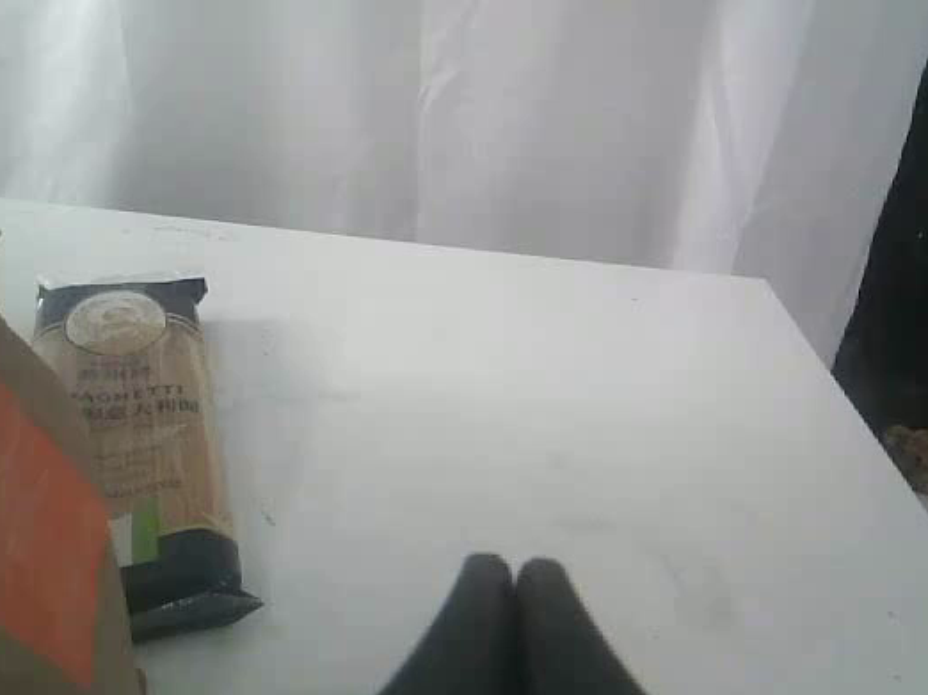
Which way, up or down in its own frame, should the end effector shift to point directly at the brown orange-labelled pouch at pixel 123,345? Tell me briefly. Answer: Shift down.
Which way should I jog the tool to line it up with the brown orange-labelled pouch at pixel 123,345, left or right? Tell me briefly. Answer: Left, no doubt.
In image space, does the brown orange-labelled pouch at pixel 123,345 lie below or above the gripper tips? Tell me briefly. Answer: In the image, the brown orange-labelled pouch at pixel 123,345 is above the gripper tips.
